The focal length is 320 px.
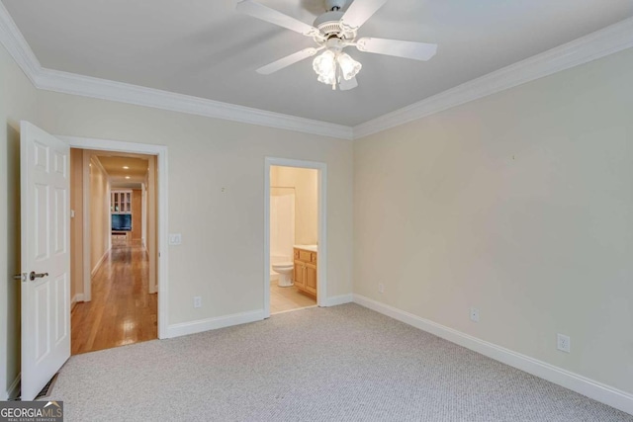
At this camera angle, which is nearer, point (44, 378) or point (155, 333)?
point (44, 378)

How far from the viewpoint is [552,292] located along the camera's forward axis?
2570 millimetres

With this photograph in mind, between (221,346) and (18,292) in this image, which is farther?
(221,346)

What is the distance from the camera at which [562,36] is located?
228 cm

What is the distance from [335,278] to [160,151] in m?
2.84

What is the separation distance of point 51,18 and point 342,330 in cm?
368

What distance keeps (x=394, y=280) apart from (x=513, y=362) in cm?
154

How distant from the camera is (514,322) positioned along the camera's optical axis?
281cm

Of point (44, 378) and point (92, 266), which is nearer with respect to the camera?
point (44, 378)

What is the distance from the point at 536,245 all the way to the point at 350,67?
7.03 ft

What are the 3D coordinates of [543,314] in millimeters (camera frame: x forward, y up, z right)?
(2619, -858, 1876)

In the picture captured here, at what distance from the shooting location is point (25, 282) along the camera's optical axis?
218 cm

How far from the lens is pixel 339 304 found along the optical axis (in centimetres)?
464

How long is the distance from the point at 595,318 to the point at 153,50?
12.9 ft

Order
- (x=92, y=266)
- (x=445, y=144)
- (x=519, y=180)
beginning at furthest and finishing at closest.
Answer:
(x=92, y=266) → (x=445, y=144) → (x=519, y=180)

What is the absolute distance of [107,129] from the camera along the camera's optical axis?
10.3ft

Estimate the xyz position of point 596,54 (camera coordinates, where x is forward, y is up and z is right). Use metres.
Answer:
(2.31, 1.14, 2.05)

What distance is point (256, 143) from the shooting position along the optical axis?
13.2 feet

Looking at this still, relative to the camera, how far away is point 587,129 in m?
2.38

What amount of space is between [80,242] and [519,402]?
5.90 m

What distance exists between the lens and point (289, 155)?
4266 mm

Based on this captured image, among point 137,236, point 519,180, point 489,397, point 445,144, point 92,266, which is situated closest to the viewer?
point 489,397

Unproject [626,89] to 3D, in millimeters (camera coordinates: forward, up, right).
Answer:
(2195, 843, 2148)
